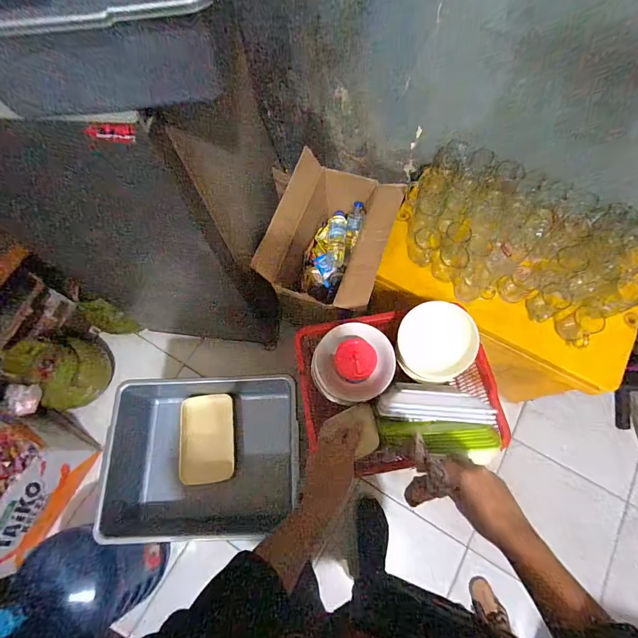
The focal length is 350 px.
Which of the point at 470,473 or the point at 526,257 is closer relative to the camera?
the point at 470,473

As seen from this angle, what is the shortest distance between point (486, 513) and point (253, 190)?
42.41 inches

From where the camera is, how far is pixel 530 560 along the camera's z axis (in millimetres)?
383

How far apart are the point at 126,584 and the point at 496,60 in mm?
1707

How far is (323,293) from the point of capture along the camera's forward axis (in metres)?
1.280

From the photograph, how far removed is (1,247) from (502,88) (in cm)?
157.6

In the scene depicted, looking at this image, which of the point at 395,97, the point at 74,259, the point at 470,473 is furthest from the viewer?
the point at 74,259

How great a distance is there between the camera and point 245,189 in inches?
45.14

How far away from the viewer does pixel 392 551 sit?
1.193 metres

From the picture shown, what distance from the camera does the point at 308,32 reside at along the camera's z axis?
39.57 inches

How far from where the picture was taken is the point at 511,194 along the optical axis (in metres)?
0.949

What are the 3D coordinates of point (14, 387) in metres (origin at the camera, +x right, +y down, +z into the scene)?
(-1.035, 0.231, 1.189)

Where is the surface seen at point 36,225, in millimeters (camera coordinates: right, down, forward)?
(-922, -304, 1143)

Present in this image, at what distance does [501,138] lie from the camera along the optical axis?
0.982m

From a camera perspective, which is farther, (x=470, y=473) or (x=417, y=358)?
(x=417, y=358)

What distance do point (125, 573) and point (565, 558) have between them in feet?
4.520

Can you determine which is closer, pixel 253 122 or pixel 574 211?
pixel 574 211

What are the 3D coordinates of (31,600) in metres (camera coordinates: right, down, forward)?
(-0.673, 0.659, 0.819)

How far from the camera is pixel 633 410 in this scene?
1212 mm

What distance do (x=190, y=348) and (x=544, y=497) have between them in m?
1.448

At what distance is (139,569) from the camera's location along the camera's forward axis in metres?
1.008

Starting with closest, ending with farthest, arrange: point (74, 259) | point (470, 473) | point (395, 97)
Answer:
point (470, 473) < point (395, 97) < point (74, 259)

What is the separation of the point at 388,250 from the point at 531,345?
460 mm
